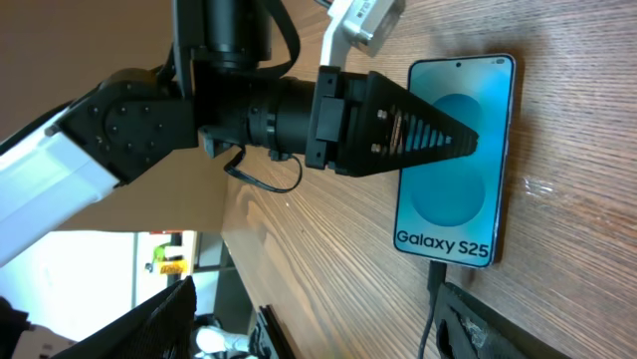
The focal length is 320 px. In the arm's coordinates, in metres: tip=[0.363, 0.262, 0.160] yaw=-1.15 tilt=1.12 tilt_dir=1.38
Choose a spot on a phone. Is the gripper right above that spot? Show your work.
Phone: at (450, 189)
Spot straight below the gripper: (575, 259)
Error right in the picture ~ -0.067 m
Error up in the picture ~ 0.043 m
Picture right, in the arm's axes = (cos(yaw), sin(yaw)) = (cos(-1.15), sin(-1.15)) = (0.408, -0.913)
Picture up, in the arm's axes = (-sin(yaw), cos(yaw)) = (0.913, 0.408)
Move = error right * picture right + error up * picture up = -0.067 * (0.408, -0.913) + 0.043 * (0.913, 0.408) = (0.012, 0.079) m
New position = tip + move = (0.363, 0.262) + (0.012, 0.079) = (0.375, 0.341) m
Length of the move = sqrt(0.012**2 + 0.079**2) = 0.080 m
Lined up (within 0.02 m)? 0.080 >= 0.02, so no
